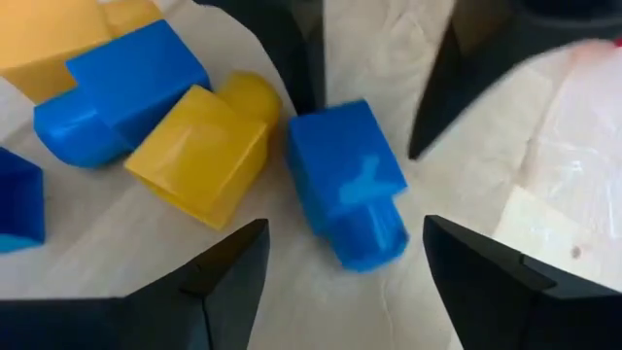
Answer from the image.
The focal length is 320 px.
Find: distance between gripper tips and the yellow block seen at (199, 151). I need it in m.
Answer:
~0.055m
